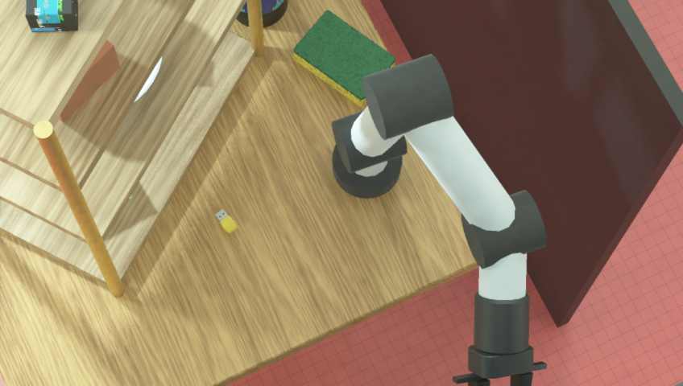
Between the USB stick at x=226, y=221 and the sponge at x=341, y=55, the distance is 0.25 m.
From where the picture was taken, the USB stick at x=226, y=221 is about 1.90 m away.
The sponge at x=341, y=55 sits 1.95 m from the camera.
